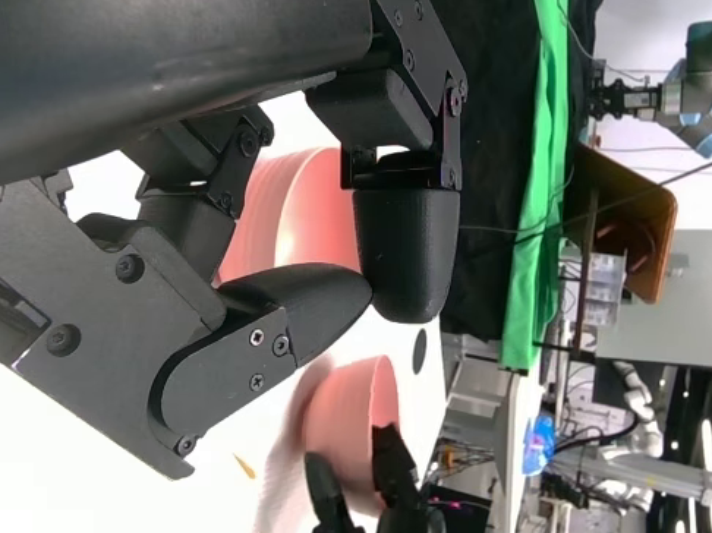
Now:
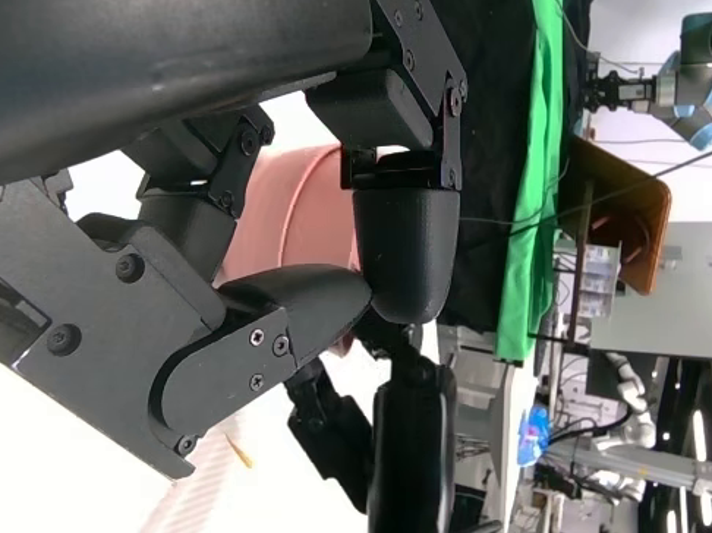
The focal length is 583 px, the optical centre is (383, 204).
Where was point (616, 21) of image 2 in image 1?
[621, 29]
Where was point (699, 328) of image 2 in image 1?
[706, 337]
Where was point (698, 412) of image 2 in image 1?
[706, 421]
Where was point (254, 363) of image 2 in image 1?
on the gripper
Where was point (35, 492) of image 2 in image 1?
[39, 502]
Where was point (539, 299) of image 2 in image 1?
[545, 307]
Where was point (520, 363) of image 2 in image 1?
[525, 372]
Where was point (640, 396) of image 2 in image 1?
[647, 404]
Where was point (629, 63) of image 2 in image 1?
[634, 71]
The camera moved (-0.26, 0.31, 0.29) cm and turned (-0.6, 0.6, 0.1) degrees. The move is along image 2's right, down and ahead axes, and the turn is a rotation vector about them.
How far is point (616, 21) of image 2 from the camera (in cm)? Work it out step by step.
Same point in image 1: (621, 29)
Lens distortion: small
Corrected for the turn = (621, 29) rotated by (0.6, -0.6, -0.1) degrees = (614, 23)
Parallax in x = 614 - 616 = -2 px, too small to triangulate
Depth by eye ≈ 217.2 cm
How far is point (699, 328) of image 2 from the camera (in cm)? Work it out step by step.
Same point in image 1: (706, 337)
Lens distortion: small
Corrected for the turn = (706, 337) rotated by (0.6, -0.6, -0.1) degrees = (698, 329)
Parallax in x = 698 - 699 = -1 px, too small to triangulate
Depth by eye ≈ 140.0 cm
